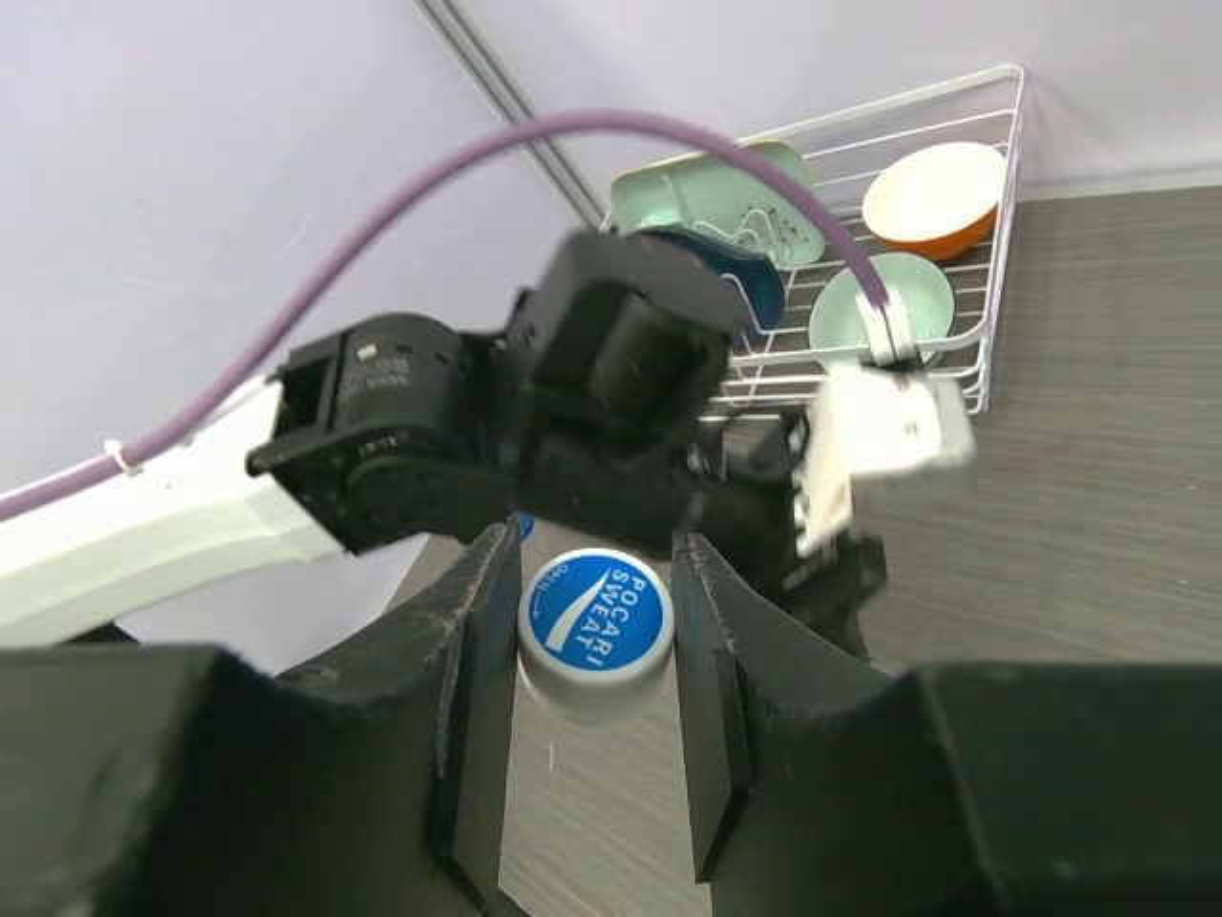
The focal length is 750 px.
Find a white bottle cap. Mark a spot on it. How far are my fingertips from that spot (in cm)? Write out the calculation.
Where the fingertips would meet: at (599, 548), depth ≈ 14.9 cm
White bottle cap: at (596, 612), depth ≈ 13.0 cm
Ahead = object depth - fingertip depth = 13.0 - 14.9 = -1.9 cm
Right of the fingertips ≈ 0.0 cm
Down from the fingertips ≈ 0.9 cm
Straight-line distance = sqrt(ahead^2 + right^2 + down^2) = sqrt((-1.9)^2 + 0.0^2 + 0.9^2) = 2.1 cm
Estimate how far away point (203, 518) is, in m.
0.266
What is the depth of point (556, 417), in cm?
27.7
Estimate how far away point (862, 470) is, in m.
0.262
